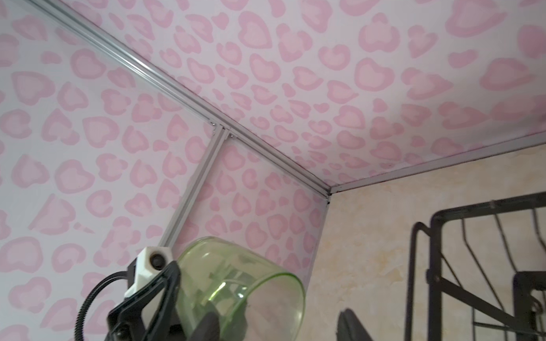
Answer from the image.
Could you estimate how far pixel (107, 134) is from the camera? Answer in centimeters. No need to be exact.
About 64cm from the camera.
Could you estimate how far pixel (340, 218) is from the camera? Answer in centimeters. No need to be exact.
I'd say 75cm.
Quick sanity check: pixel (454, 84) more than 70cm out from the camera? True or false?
False.
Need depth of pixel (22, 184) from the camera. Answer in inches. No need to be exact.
Pixel (22, 184) sits about 22in away.
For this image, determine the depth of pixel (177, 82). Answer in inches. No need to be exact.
Pixel (177, 82) sits about 28in away.
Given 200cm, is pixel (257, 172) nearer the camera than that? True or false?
True.
